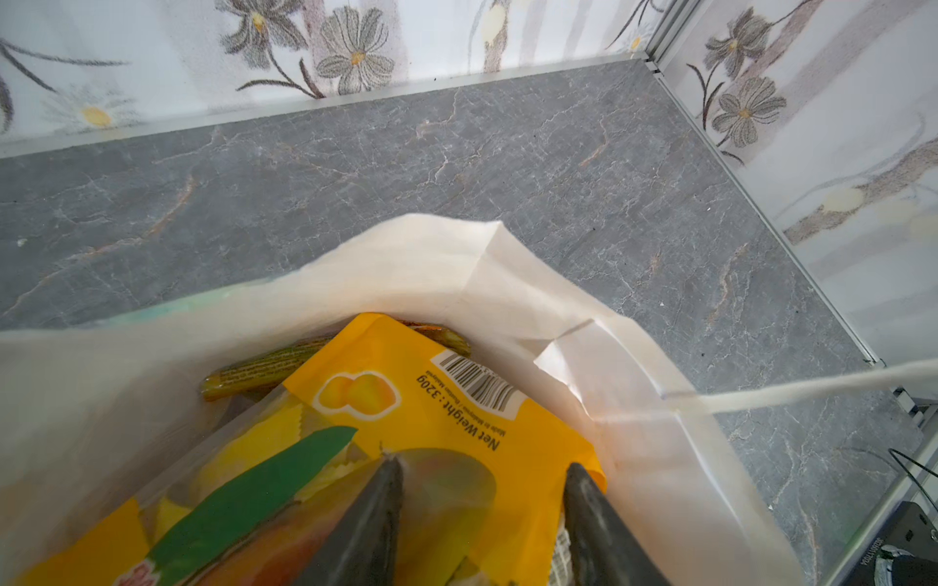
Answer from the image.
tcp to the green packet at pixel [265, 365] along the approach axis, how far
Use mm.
61
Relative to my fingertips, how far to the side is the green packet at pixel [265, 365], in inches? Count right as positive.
-3.9
